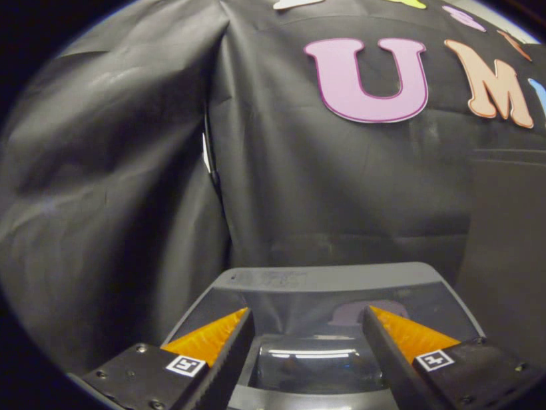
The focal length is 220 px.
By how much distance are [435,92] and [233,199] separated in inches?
22.33

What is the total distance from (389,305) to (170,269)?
1.258 feet

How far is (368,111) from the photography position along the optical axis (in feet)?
1.379

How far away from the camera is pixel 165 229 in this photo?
387 millimetres

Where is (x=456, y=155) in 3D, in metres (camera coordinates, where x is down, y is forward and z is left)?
(-0.151, 0.367, -0.420)

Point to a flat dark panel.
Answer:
[539, 253]

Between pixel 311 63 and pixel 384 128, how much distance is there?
0.884 feet

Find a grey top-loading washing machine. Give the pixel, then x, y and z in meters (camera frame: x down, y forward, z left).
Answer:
[320,277], at (0.125, 0.309, -0.070)

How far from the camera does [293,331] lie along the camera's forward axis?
0.212 metres

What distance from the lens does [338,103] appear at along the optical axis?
44.0 centimetres

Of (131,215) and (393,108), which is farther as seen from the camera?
(393,108)

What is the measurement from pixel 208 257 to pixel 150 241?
143mm

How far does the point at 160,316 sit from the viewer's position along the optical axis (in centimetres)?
32.6

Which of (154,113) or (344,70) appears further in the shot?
(344,70)

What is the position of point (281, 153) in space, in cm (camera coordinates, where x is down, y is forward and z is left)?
(-14.0, 50.0, -1.8)

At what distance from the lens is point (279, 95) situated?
0.476 meters

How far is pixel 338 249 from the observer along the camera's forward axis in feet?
1.690

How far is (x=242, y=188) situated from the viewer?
484 millimetres
